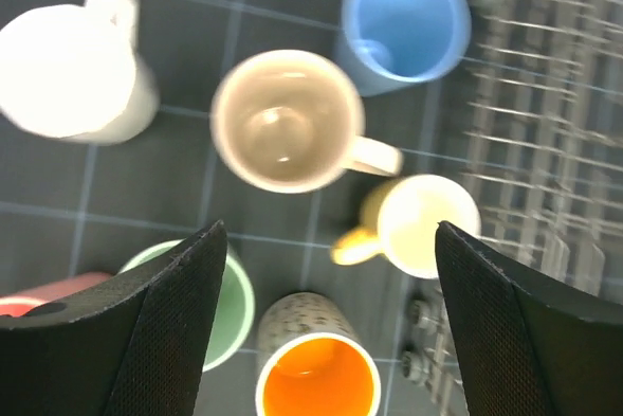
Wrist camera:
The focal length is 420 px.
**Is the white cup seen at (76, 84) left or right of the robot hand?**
left

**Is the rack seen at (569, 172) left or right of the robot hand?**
right

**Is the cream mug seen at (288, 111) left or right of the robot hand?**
left

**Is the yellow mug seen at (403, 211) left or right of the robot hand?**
right

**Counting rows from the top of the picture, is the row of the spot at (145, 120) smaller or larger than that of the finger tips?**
smaller

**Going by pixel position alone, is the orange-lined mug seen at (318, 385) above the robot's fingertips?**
no

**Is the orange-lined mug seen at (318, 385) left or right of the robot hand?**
left

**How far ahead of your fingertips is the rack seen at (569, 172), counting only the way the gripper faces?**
22.3 cm

